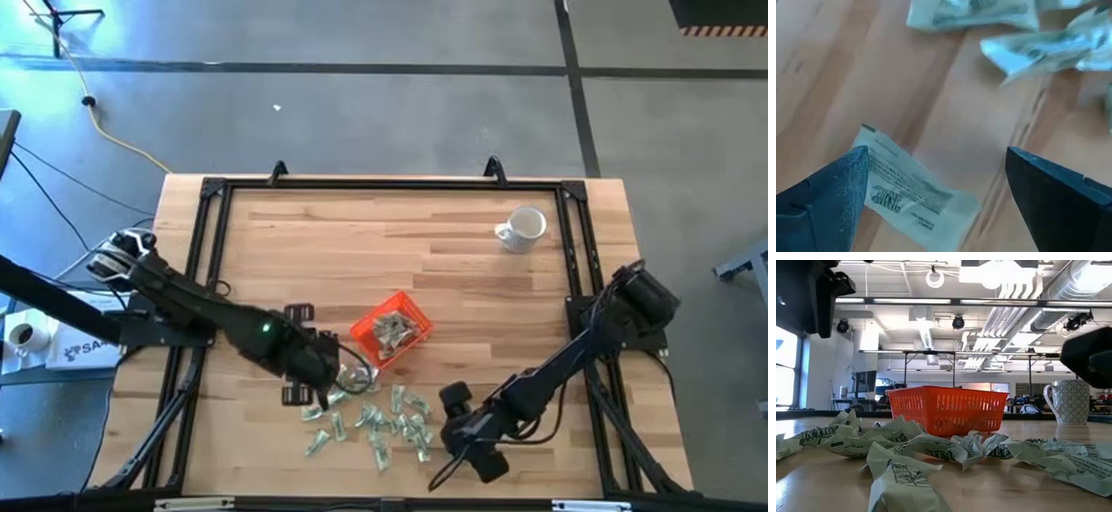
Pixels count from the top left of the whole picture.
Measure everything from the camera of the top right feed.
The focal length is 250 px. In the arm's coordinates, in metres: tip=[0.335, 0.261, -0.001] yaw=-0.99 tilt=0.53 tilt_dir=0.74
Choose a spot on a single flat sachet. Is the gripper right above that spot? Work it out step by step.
Single flat sachet: at (909, 188)
Going straight down, the gripper lands at: (941, 155)
Gap right in the picture ≈ -0.014 m
Gap up in the picture ≈ -0.015 m
Picture right, in the arm's axes = (cos(yaw), sin(yaw)) = (cos(-0.99), sin(-0.99)) = (0.549, -0.836)
Picture up, in the arm's axes = (-sin(yaw), cos(yaw)) = (0.836, 0.549)
Move = gap right × picture right + gap up × picture up = -0.014 × (0.549, -0.836) + (-0.015) × (0.836, 0.549) = (-0.020, 0.003) m
Target = tip + move = (0.335, 0.261) + (-0.020, 0.003) = (0.315, 0.264) m
Length of the move = √((-0.020)² + 0.003²) = 0.02022 m
Lined up (within 0.02 m)? 0.02022 ≥ 0.02, so no
